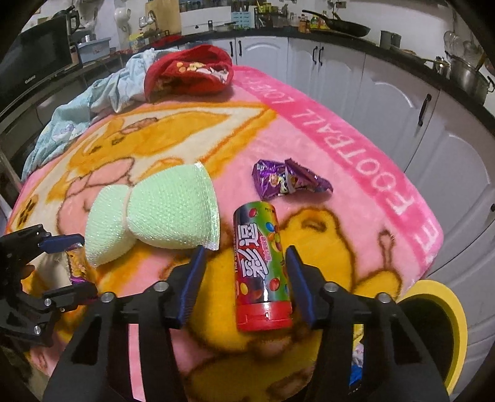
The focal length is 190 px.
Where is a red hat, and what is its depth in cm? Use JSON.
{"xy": [200, 70], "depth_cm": 29.1}
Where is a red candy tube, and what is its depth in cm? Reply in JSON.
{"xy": [263, 307], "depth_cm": 9.3}
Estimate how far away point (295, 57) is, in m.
1.063
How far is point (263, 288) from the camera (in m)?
0.099
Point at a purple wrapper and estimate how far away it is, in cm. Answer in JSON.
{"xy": [274, 177], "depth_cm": 17.7}
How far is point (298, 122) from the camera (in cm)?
26.9
